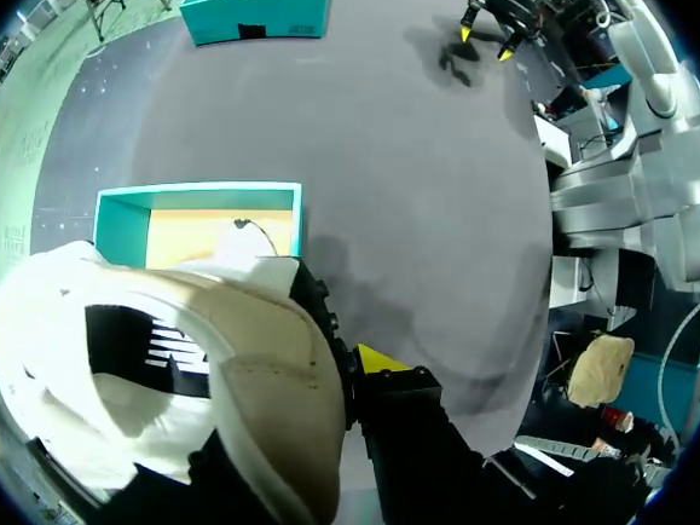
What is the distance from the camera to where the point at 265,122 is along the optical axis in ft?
1.272

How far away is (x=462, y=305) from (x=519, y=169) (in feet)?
1.173

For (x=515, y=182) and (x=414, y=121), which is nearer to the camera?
(x=414, y=121)

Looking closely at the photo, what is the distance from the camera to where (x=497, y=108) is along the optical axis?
47.7cm

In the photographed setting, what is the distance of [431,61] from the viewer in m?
0.444

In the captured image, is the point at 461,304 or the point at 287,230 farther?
the point at 461,304

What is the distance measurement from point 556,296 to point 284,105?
3.708ft

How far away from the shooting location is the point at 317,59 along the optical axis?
0.398 meters

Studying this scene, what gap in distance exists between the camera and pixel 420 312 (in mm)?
446

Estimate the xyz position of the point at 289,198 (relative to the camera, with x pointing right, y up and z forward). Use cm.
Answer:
(-7.7, 8.1, 31.3)

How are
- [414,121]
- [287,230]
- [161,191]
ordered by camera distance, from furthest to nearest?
1. [414,121]
2. [287,230]
3. [161,191]

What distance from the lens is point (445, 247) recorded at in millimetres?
452

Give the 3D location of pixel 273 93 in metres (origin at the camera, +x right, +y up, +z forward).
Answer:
(-0.142, 0.314, 0.387)

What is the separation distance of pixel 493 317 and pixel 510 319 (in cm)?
5.9

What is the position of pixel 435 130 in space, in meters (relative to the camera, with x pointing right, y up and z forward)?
(0.174, 0.265, 0.446)

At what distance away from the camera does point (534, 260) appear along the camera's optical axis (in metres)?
0.498

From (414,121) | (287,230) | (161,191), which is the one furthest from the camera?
(414,121)

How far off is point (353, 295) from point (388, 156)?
253mm

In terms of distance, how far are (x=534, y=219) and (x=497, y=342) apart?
12.07 inches

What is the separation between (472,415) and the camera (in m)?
0.481

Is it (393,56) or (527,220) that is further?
(527,220)

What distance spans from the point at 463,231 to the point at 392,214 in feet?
0.496

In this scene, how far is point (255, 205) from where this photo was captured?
0.350 metres
